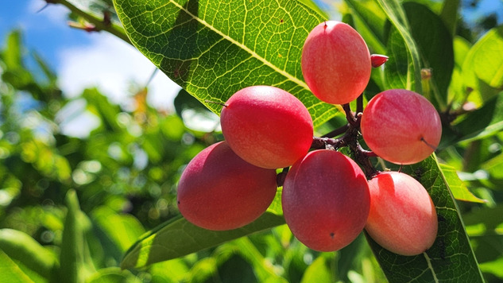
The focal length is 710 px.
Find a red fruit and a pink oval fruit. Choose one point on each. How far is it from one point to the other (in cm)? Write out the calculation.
Red fruit: pixel (326, 200), depth ≈ 13.1 cm
Pink oval fruit: pixel (224, 189), depth ≈ 14.3 cm
Difference in the image plane ≈ 2.0 cm
Depth difference = 14.3 − 13.1 = 1.2 cm
Total distance = √(difference in the image plane² + depth difference²) = √(2.0² + 1.2²) = 2.3 cm
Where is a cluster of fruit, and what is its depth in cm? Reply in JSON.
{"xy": [323, 168], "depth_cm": 13.3}
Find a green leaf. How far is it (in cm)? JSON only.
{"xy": [187, 239], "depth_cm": 17.5}
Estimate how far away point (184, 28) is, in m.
0.152
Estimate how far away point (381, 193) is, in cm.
14.2
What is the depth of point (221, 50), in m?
0.155
